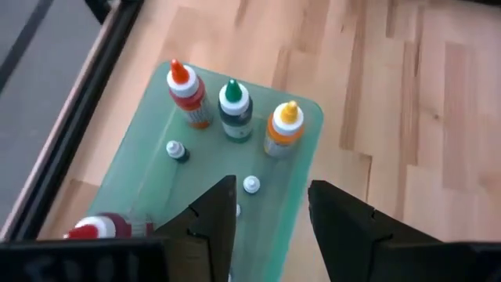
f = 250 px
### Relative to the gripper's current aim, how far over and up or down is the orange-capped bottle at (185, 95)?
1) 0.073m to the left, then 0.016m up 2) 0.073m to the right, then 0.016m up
1

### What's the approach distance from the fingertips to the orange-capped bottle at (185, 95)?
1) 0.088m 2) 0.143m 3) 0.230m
2

